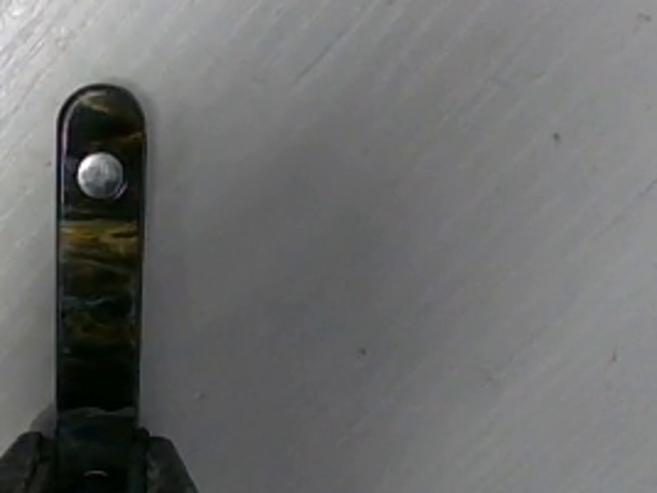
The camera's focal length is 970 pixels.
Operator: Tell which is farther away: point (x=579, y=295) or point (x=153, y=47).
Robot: point (x=579, y=295)
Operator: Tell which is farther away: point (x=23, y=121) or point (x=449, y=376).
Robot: point (x=449, y=376)
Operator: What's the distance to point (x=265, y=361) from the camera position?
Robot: 0.146 metres
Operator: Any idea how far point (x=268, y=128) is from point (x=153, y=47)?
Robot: 0.019 metres
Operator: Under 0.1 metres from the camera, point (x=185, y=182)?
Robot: nope
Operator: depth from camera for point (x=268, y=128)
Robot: 0.138 metres
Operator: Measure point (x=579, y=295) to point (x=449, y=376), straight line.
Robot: 0.022 metres
